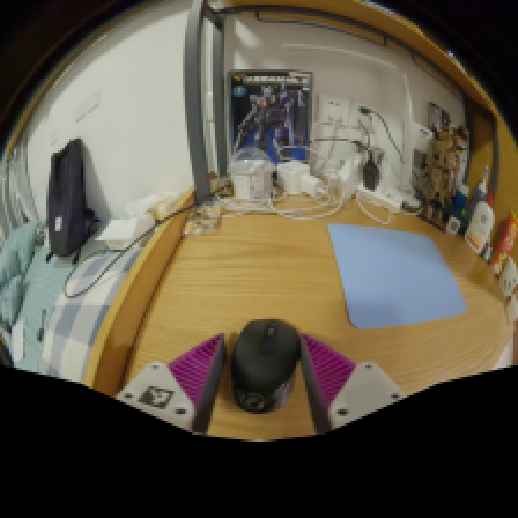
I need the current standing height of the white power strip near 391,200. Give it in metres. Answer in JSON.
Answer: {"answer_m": 0.04}
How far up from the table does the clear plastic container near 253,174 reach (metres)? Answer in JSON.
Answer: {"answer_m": 0.10}
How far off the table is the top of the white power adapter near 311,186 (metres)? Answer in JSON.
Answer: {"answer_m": 0.04}
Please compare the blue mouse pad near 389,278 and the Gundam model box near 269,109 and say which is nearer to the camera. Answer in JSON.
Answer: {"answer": "blue mouse pad"}
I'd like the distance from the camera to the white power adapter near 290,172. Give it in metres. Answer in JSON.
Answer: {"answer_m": 0.41}
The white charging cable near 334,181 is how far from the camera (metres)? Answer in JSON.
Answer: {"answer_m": 0.40}
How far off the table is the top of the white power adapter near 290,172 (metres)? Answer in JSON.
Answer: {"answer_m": 0.06}
